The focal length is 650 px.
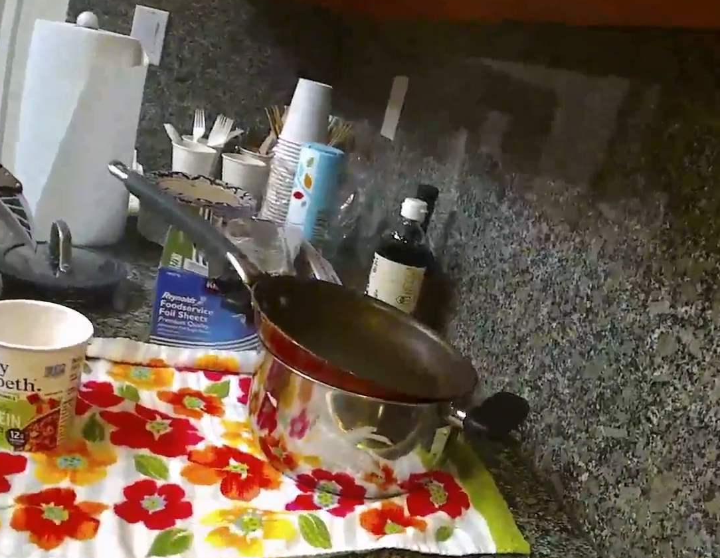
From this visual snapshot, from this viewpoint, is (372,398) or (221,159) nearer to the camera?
(372,398)

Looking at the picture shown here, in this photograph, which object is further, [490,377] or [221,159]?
[221,159]

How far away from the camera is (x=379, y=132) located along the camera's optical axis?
1283 millimetres

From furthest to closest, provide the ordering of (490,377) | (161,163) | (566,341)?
1. (161,163)
2. (490,377)
3. (566,341)

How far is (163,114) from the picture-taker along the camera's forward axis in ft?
5.037

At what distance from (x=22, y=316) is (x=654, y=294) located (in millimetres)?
520

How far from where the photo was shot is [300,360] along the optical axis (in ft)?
1.654

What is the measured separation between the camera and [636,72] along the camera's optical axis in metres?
0.607

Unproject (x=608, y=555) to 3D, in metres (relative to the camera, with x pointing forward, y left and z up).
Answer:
(0.513, -0.213, -0.239)

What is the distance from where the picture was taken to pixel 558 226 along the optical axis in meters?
0.685

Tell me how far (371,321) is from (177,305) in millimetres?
206

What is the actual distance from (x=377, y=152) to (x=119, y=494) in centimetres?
91.7

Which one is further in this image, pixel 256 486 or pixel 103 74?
pixel 103 74

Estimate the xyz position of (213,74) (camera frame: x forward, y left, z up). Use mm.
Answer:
(1542, 326, 452)

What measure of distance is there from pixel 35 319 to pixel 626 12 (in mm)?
576

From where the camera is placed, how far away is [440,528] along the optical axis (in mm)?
510

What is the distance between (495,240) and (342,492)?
1.320 ft

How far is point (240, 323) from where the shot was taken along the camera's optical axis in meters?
0.733

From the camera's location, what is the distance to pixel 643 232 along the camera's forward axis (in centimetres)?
55.7

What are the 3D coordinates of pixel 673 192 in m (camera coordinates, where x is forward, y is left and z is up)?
(0.529, -0.262, 0.082)

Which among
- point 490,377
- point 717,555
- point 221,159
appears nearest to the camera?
point 717,555

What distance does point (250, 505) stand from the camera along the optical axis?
498 mm

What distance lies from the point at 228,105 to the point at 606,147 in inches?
43.52
